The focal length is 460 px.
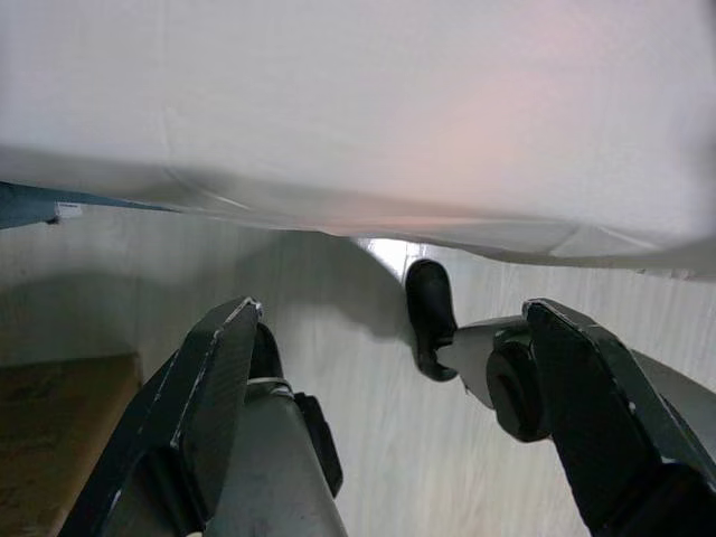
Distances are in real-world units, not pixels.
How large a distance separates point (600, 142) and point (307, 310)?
489 millimetres

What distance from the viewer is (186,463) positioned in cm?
6.8

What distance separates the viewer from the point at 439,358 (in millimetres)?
680

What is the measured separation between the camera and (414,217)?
269 millimetres

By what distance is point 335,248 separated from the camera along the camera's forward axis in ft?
2.23

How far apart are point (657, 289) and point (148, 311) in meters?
0.87

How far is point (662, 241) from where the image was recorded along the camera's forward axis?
0.30 meters

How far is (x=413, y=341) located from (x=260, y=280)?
10.25 inches

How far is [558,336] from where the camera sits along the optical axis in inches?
3.80

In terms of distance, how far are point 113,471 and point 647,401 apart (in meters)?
0.08

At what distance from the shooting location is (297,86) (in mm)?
226

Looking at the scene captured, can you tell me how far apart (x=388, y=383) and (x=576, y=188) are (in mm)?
513

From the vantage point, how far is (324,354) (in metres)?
0.69

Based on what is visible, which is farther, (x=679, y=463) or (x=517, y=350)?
(x=517, y=350)

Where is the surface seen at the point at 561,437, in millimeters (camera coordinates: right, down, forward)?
(41, 35, 91)

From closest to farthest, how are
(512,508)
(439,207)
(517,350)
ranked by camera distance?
(439,207)
(517,350)
(512,508)

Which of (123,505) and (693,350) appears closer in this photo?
(123,505)

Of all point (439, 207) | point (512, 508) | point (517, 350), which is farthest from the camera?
point (512, 508)

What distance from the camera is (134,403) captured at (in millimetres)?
72

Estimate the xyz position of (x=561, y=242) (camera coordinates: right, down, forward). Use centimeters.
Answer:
(13.2, -1.6, 29.8)

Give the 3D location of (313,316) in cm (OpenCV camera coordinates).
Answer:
(-7.0, 7.5, 68.3)

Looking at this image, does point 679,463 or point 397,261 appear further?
point 397,261

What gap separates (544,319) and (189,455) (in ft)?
0.26
